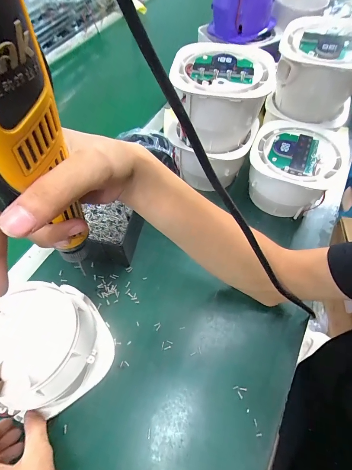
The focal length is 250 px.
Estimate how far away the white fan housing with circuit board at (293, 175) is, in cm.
42.6
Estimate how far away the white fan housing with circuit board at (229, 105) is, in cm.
37.7
